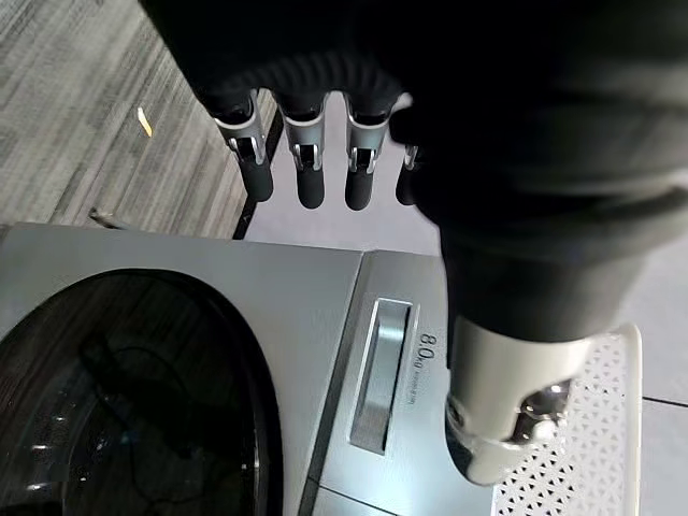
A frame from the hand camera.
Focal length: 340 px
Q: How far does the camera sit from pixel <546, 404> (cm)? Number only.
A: 8.0
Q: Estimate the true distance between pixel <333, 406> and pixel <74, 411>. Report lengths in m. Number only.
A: 0.343
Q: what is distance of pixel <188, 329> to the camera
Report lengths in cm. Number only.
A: 36.5
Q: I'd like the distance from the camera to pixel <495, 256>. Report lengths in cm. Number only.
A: 6.0
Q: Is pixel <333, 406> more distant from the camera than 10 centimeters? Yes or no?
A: yes
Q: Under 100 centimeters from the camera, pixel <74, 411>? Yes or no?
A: yes
